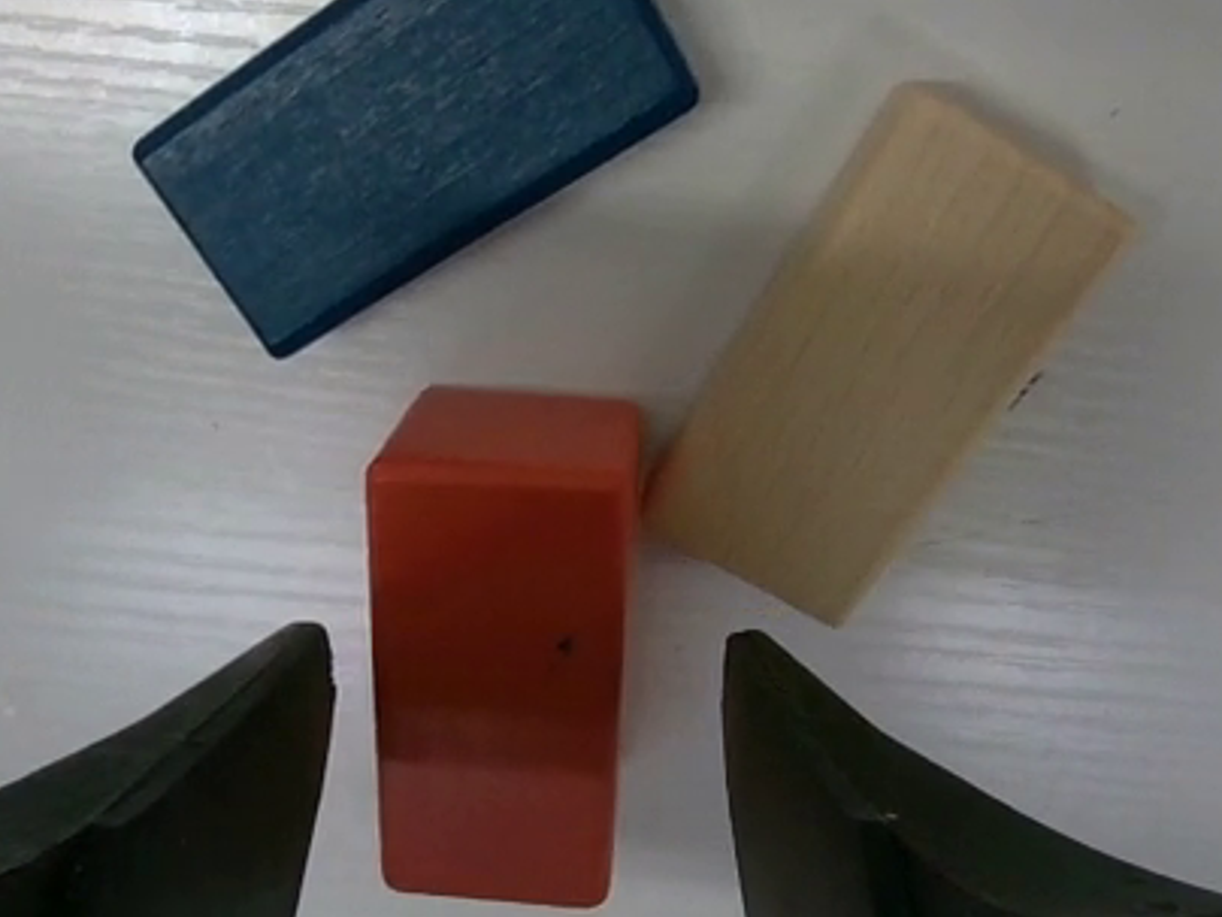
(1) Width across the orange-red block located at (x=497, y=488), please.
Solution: About 1.2in.
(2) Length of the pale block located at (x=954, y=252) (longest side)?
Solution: Somewhere around 2.3in.
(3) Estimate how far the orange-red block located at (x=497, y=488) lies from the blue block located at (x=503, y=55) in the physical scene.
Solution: About 1.8in, straight-line.
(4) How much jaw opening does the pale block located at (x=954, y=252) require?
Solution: 1.2in
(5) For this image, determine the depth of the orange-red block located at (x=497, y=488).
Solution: The camera is 5.2in from the orange-red block located at (x=497, y=488).
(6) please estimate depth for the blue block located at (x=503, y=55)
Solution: Estimated at 5.0in.
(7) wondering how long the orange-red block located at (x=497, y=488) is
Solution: around 2.5in
